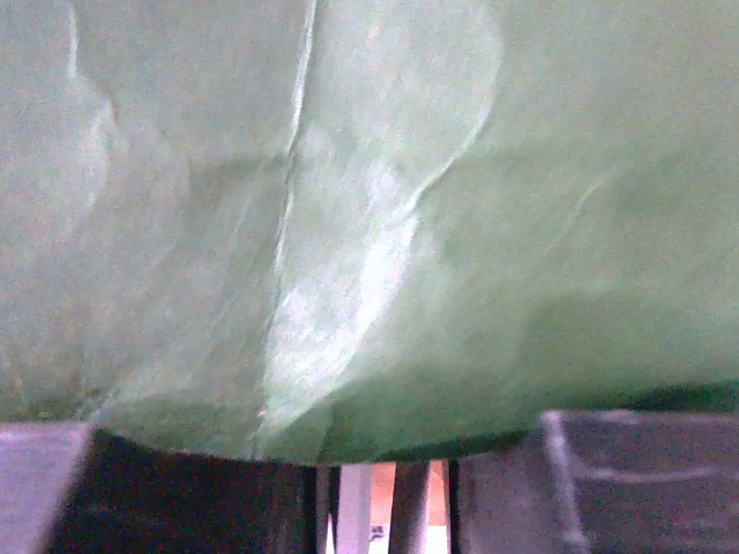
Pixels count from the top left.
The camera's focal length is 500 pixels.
I'm checking: pixel (644, 342) further than 3 centimetres from the camera? Write 1 for yes and 0 for no. 1
I want to know how far pixel (253, 161) is from the camera. In centimetres, please. 5.6 centimetres
How far from pixel (681, 64) is pixel (84, 455) (centimetres)? 6.4 centimetres
Please compare pixel (84, 455) and pixel (222, 328) and say which is nearer to the camera. Pixel (84, 455)
Depth reading at pixel (681, 64) (centimetres)? 5.0 centimetres
Estimate the camera's range to pixel (470, 82). In centimetres, please. 5.2 centimetres
What depth would a depth sensor at the camera report for pixel (51, 263) (centimetres)? 5.9 centimetres
